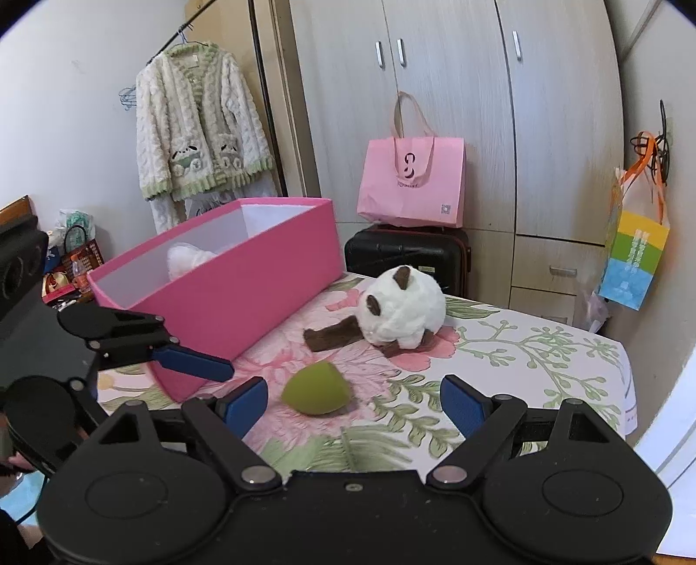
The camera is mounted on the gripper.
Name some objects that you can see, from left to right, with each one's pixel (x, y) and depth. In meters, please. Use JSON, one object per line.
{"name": "brown woven basket", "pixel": [89, 254], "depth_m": 1.112}
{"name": "white fluffy cardigan", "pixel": [199, 128], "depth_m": 1.001}
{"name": "pink box", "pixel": [276, 255], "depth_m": 0.337}
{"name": "green plush toy", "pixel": [319, 388], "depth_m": 0.239}
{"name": "white plush toy", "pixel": [405, 306], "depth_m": 0.267}
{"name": "pink shopping bag", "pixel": [418, 181], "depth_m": 0.854}
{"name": "black suitcase", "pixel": [444, 254], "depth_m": 0.842}
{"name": "wooden wardrobe", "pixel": [531, 88], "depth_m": 0.647}

